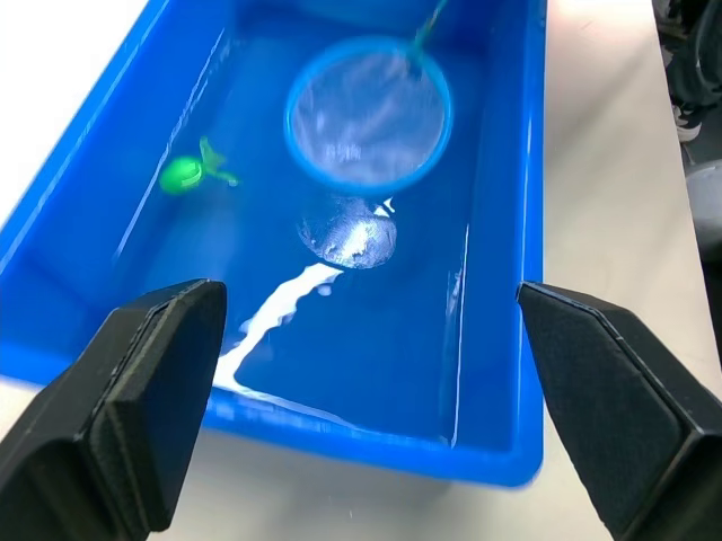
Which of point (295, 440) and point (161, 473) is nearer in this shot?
point (161, 473)

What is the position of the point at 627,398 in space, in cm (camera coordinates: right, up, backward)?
(3.9, -1.8, -6.3)

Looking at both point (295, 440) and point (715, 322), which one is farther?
point (715, 322)

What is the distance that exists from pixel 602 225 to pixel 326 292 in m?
0.154

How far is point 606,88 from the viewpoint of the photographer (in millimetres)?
288

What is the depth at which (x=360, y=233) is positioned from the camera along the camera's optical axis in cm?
20.4

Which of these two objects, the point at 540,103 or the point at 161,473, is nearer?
the point at 161,473

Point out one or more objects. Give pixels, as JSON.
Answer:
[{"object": "water", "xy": [372, 338]}]

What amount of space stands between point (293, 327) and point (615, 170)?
206 millimetres

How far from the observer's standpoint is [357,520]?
6.27 inches

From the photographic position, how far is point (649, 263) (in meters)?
0.225

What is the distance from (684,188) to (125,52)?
0.298 meters

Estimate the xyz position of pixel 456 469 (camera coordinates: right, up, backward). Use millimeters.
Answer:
(26, -53, -119)

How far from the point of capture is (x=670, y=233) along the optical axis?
0.234 meters

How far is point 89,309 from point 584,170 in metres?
0.264

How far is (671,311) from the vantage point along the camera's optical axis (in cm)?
21.2

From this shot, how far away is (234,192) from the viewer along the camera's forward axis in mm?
217

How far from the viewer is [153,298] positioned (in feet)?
0.257
